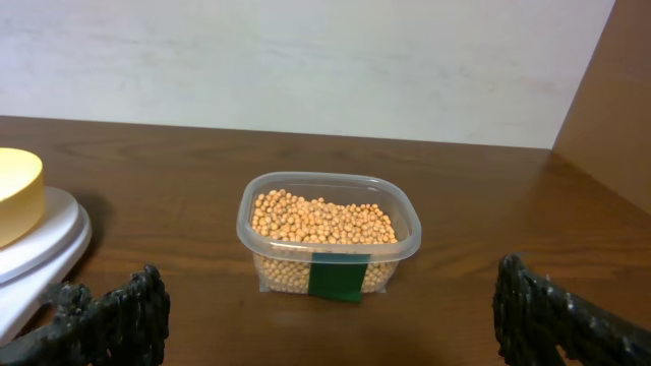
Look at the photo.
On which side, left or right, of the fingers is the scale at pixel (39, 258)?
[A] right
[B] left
B
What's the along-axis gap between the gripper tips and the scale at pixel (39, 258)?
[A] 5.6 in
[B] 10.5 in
A
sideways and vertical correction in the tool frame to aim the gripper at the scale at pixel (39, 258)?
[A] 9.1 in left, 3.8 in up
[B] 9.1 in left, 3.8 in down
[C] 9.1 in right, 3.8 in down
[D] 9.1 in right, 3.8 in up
B
